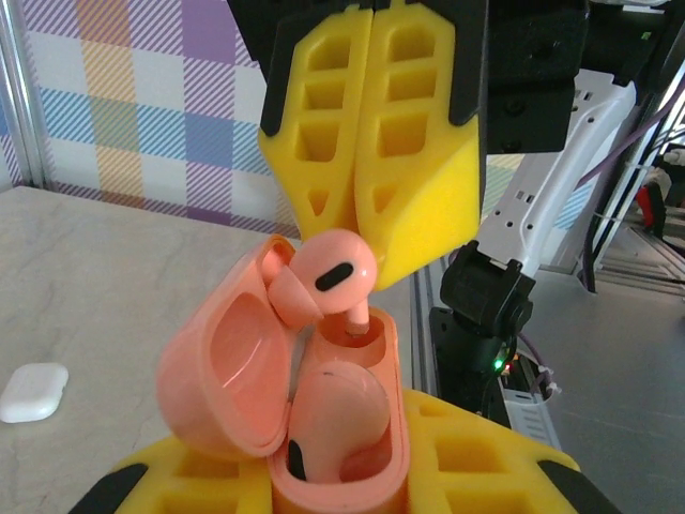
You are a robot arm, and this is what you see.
Prompt: how far away is the charging case at (230,364) from the camera in this shot
Answer in inches.
Response: In camera coordinates, the charging case at (230,364) has a depth of 2.5 inches.

Prompt: the surface at (32,56) or the surface at (254,327) nearer to camera
Response: For the surface at (32,56) versus the surface at (254,327), closer to the camera is the surface at (254,327).

Prompt: In this picture, how far from the camera is the surface at (541,367), in inches?
Response: The surface at (541,367) appears at a camera distance of 19.9 inches.

Prompt: Which is closer to the camera if you compare the surface at (352,330) and the surface at (257,422)?
Response: From the camera's viewpoint, the closer of the surface at (352,330) and the surface at (257,422) is the surface at (257,422).

Prompt: Which would the camera see as farther away: the surface at (326,437) or the surface at (417,318)?
Response: Depth comparison of the surface at (326,437) and the surface at (417,318): the farther is the surface at (417,318).

